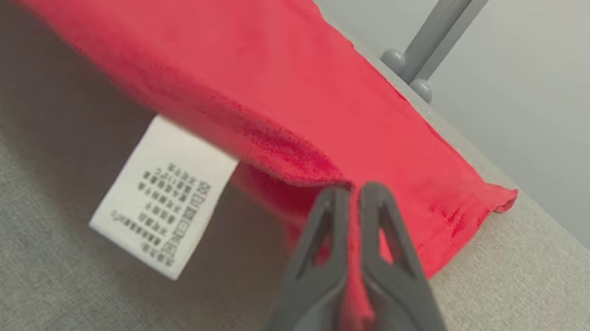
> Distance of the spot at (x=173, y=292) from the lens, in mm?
Roughly 202mm from the viewpoint.
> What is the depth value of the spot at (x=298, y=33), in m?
0.362m, roughly.
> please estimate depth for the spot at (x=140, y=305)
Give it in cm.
Approximately 19.5cm.
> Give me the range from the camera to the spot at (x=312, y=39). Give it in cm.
36.5cm, roughly.
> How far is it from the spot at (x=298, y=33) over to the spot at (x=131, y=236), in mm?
approx 274mm
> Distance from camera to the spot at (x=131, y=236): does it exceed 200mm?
no
